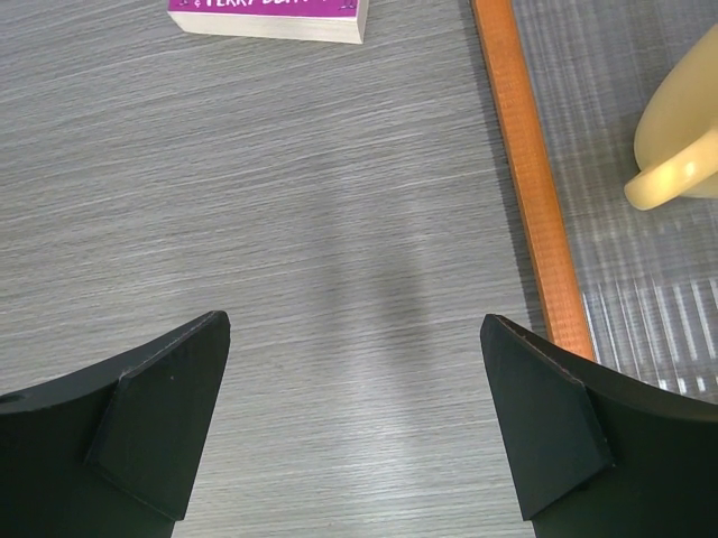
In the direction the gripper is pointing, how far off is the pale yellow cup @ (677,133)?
approximately 90 millimetres
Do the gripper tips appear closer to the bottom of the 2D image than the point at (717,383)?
no
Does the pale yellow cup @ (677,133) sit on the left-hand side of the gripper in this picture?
no
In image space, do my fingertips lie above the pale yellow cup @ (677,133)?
no
